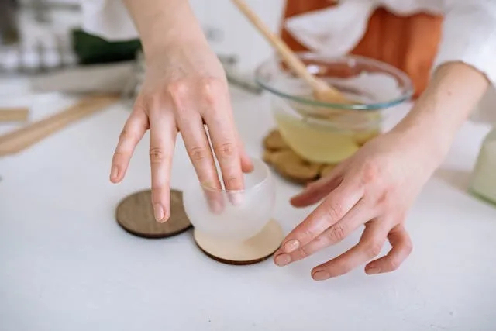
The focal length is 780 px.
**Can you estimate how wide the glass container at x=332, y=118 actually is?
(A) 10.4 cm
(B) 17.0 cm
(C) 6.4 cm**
(B) 17.0 cm

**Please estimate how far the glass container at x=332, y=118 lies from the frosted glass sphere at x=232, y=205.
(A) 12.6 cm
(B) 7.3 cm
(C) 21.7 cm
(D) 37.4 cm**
(C) 21.7 cm

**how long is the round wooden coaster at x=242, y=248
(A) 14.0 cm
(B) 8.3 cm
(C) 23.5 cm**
(B) 8.3 cm

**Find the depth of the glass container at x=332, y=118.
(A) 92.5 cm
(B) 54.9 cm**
(A) 92.5 cm

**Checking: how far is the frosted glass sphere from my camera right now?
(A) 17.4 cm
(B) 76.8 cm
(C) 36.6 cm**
(B) 76.8 cm

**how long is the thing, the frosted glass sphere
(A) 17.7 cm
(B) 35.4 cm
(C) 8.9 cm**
(C) 8.9 cm

